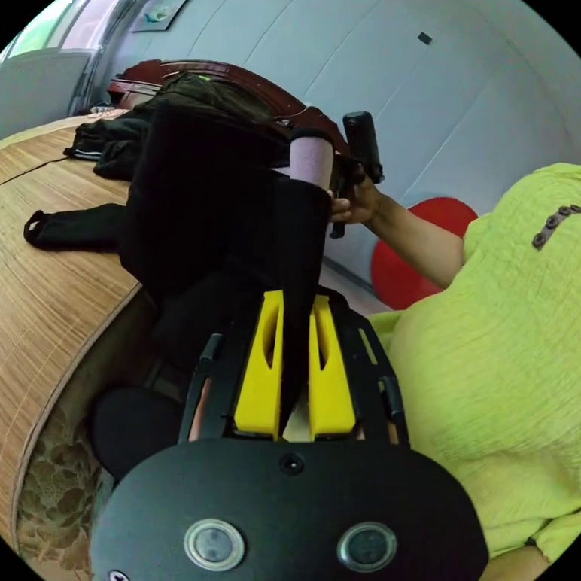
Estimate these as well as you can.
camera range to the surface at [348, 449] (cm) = 4.7
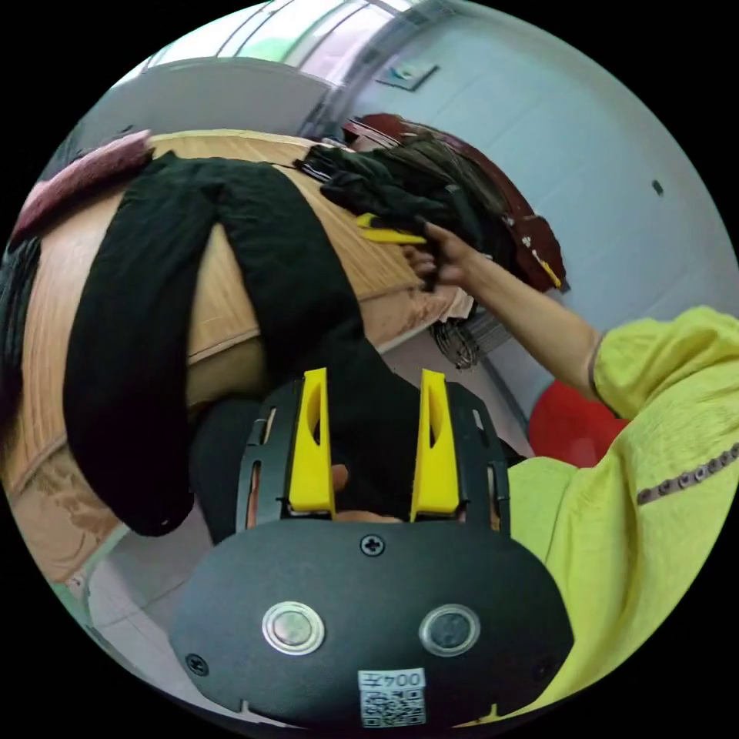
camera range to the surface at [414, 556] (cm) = 4.3
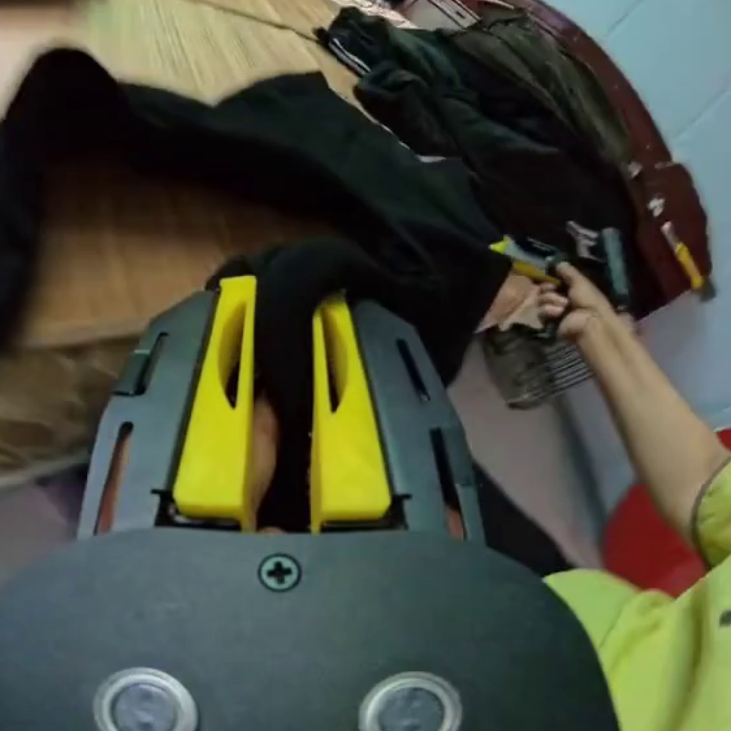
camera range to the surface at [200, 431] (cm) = 7.2
